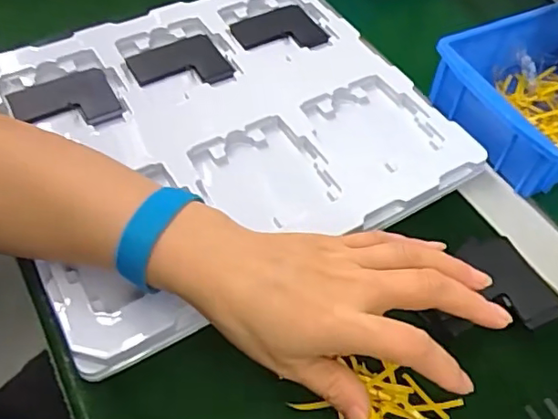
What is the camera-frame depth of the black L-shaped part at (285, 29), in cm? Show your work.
Edges: (230, 31), (323, 30)
Real size parallel to the image plane ≈ 8.7 cm
Size in the image = √((323 - 230)² + (31 - 30)²) = 93 px
Focal length ≈ 560 px
Distance = focal length × real size / size in the image = 560 × 8.7 / 93 = 52.4 cm
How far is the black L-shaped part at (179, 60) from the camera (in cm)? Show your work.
Edges: (135, 79), (223, 56)
Real size parallel to the image plane ≈ 8.0 cm
Size in the image = √((223 - 135)² + (79 - 56)²) = 91 px
Distance = focal length × real size / size in the image = 560 × 8.0 / 91 = 49.2 cm
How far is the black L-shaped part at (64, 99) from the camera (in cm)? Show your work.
Edges: (13, 115), (110, 85)
Real size parallel to the image plane ≈ 8.1 cm
Size in the image = √((110 - 13)² + (115 - 85)²) = 102 px
Distance = focal length × real size / size in the image = 560 × 8.1 / 102 = 44.5 cm
